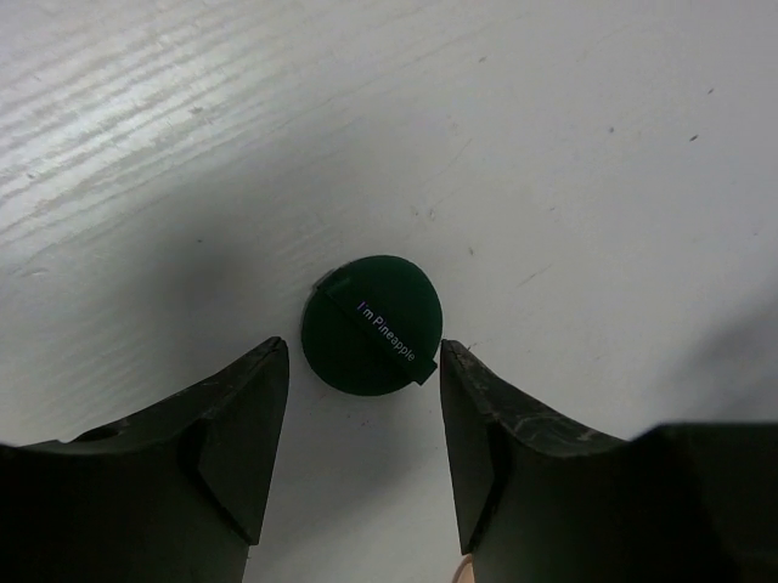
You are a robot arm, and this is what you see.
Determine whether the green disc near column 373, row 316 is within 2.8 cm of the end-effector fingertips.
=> Yes.
